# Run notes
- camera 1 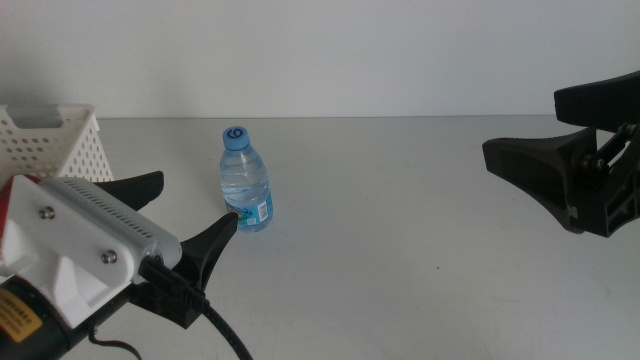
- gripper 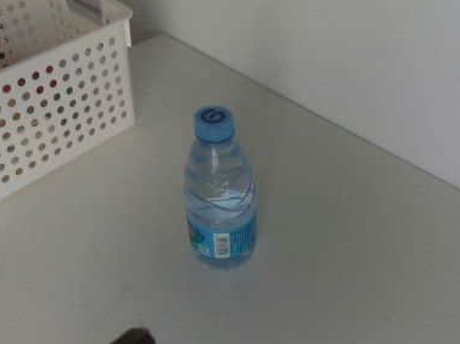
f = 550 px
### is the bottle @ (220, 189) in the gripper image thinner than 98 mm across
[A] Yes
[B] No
[A] Yes

